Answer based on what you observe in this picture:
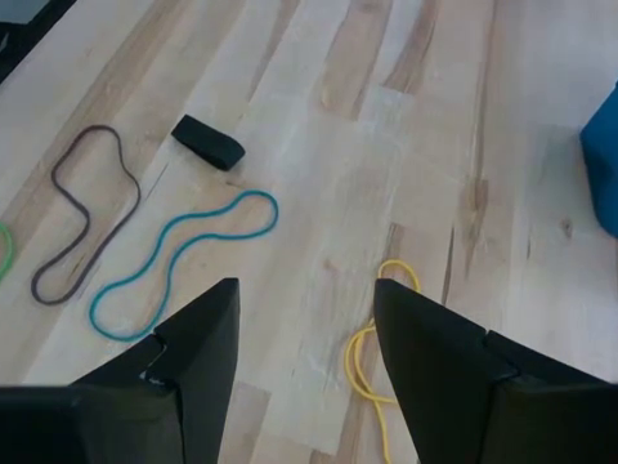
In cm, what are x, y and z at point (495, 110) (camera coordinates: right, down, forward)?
(15.8, -10.4, 37.0)

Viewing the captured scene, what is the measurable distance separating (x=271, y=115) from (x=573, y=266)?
24.7cm

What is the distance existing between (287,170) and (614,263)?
244 millimetres

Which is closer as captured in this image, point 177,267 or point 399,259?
point 177,267

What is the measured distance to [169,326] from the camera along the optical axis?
0.246ft

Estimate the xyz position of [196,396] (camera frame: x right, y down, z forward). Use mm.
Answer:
(-18, 26, 65)

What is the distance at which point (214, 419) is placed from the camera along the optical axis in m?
0.079

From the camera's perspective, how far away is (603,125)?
0.340 m

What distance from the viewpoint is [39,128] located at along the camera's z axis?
0.967ft

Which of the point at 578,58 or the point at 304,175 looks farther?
the point at 578,58

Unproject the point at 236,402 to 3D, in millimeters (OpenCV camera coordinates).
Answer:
(-41, 96, 234)

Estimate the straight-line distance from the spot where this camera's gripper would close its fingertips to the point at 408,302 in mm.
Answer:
26

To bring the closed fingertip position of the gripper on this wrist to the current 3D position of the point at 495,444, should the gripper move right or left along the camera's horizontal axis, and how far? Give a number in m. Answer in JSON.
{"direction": "right", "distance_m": 0.025}

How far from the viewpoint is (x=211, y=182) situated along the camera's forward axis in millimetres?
296

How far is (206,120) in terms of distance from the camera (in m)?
0.320

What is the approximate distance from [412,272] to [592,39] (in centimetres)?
33.8

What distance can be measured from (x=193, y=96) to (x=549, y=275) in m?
0.294

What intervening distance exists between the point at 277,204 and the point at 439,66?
8.27 inches

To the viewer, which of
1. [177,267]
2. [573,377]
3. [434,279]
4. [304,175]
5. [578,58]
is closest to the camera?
[573,377]

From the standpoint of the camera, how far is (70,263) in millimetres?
253

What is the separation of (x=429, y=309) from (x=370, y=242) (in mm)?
206

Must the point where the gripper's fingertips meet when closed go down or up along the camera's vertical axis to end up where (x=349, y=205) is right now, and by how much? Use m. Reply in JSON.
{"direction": "up", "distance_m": 0.037}

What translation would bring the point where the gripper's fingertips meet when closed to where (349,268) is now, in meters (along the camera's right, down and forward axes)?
(0.024, 0.006, 0.172)

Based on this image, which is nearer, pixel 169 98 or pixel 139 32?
pixel 169 98

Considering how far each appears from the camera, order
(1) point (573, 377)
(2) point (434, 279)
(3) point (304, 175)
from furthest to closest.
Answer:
(3) point (304, 175)
(2) point (434, 279)
(1) point (573, 377)

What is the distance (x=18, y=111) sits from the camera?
11.74 inches

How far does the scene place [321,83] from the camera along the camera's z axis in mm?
356
